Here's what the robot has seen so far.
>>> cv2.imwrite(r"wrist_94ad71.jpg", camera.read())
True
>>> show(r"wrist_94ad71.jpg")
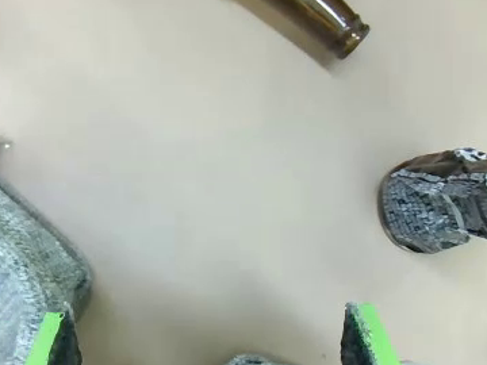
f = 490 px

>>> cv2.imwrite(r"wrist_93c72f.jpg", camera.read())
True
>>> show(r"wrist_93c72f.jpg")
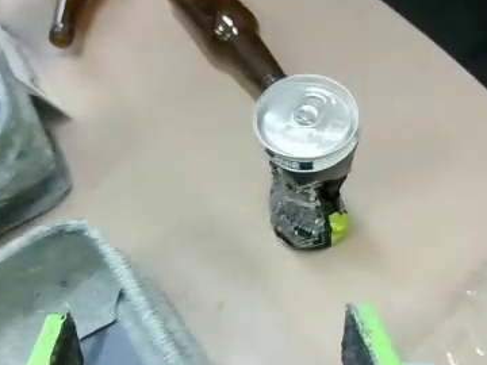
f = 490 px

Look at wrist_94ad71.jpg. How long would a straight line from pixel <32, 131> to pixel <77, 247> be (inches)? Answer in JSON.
{"result_in": 2.6}

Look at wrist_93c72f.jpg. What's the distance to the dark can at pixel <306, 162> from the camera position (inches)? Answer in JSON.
{"result_in": 9.5}

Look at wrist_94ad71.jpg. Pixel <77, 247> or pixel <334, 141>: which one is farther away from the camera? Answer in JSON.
{"result": "pixel <334, 141>"}

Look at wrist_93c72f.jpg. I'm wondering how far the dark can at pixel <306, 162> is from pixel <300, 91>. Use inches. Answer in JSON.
{"result_in": 1.7}

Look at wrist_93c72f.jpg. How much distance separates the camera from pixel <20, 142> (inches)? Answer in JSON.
{"result_in": 12.9}

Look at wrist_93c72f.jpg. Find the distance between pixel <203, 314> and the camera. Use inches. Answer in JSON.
{"result_in": 13.0}

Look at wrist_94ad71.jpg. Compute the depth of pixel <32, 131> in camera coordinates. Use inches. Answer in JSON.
{"result_in": 9.6}

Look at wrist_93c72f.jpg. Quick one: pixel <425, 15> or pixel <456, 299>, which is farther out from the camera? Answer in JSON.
{"result": "pixel <425, 15>"}

